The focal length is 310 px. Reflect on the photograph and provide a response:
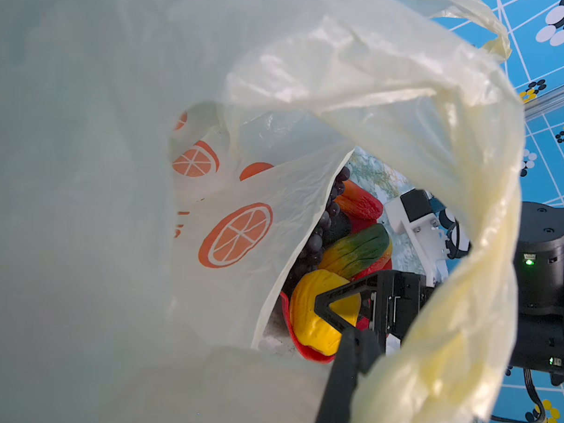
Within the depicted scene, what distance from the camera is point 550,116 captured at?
68.3 cm

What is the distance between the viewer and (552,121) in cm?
67.6

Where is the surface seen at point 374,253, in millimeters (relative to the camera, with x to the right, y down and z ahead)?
(129, 53, 418)

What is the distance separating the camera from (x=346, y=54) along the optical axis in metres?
0.056

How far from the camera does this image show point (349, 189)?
42.4 cm

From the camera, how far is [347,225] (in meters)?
0.446

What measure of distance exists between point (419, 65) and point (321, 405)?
0.064 m

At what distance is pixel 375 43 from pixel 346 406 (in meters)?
0.064

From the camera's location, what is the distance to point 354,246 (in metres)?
0.416

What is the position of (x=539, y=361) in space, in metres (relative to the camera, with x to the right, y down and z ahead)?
(0.193, 0.107, 0.212)

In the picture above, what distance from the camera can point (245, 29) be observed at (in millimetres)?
61

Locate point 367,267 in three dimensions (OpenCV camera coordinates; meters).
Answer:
(0.120, 0.070, 0.424)

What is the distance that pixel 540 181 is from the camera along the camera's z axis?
68.0 centimetres

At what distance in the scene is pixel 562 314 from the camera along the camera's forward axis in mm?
201
